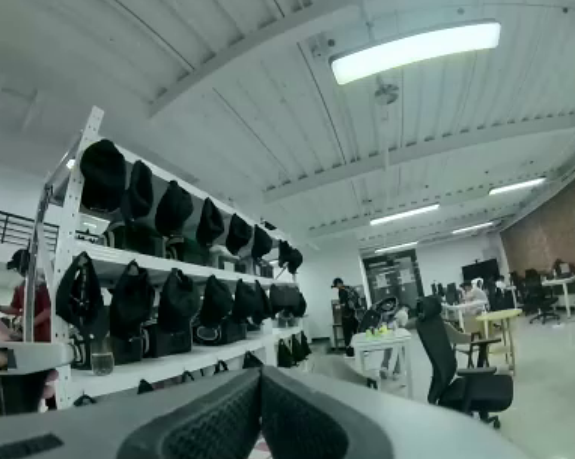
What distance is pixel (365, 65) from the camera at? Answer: Roughly 126.2 centimeters.
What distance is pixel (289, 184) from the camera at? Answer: Roughly 314.0 centimeters.
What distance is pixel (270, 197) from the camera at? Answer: Roughly 321.7 centimeters.
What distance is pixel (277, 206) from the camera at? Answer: Roughly 383.9 centimeters.
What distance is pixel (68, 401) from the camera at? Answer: Roughly 33.3 centimeters.
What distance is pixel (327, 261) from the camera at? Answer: Roughly 509.2 centimeters.
